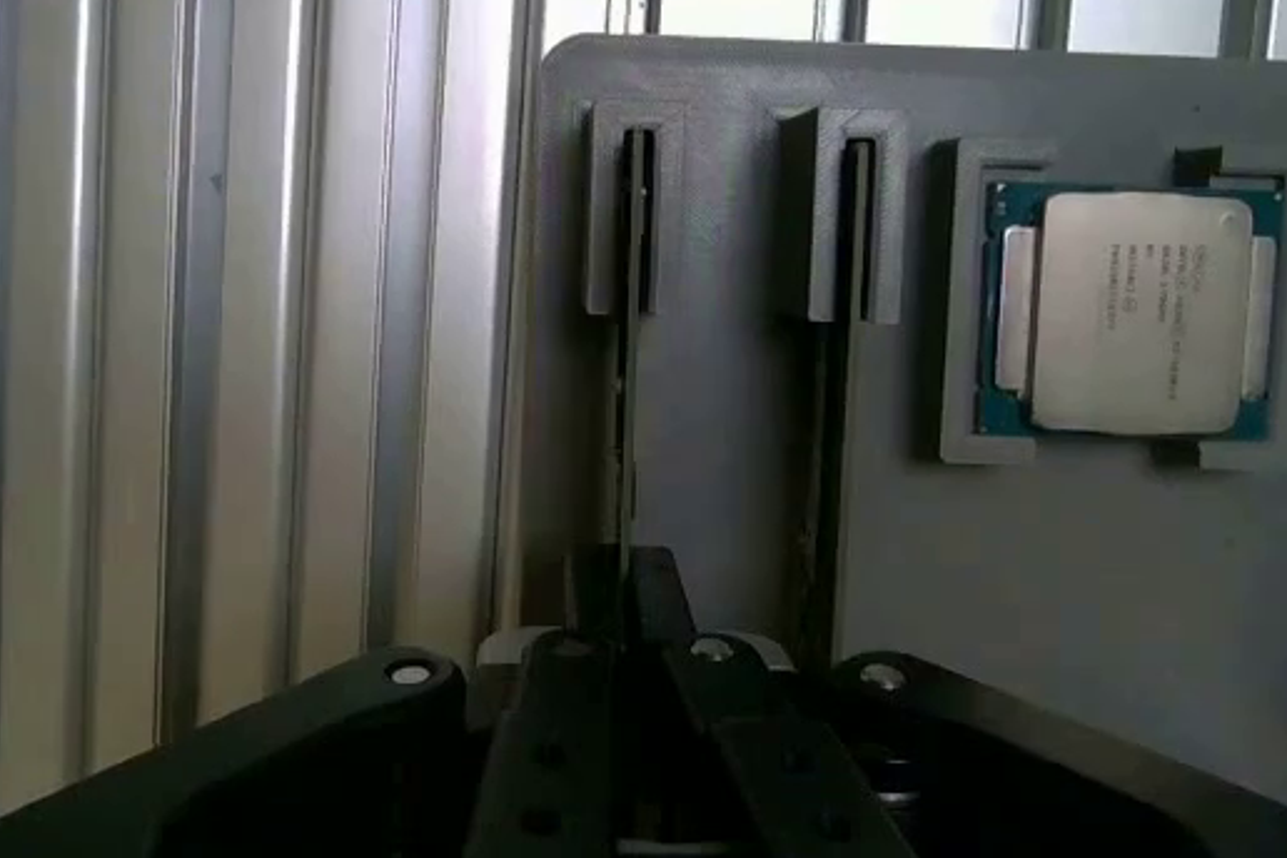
width across the silver processor chip: 4 centimetres
the grey parts holder at (1148,594) z distance from camera: 19 centimetres
the silver processor chip z distance from camera: 17 centimetres
